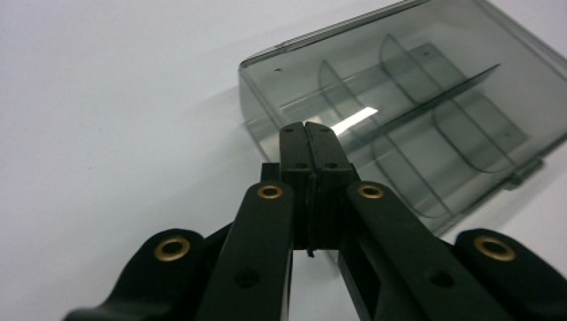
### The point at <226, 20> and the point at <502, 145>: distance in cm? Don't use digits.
twenty-three centimetres

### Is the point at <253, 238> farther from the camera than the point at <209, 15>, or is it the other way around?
the point at <209, 15>

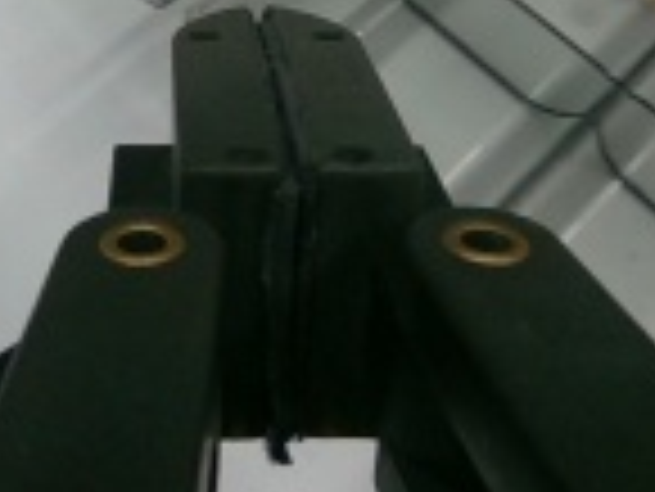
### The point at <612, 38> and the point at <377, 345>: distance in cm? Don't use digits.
seventeen centimetres

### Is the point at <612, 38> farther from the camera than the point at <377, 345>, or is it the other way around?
the point at <612, 38>

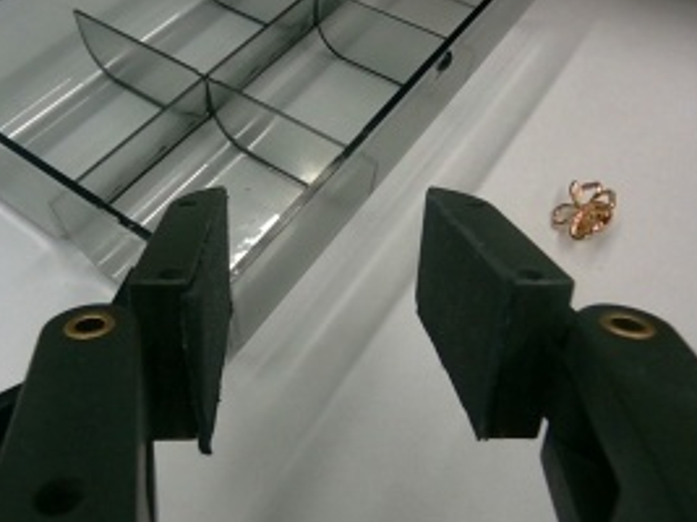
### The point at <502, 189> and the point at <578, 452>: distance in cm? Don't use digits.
twelve centimetres

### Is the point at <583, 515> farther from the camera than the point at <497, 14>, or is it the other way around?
the point at <497, 14>

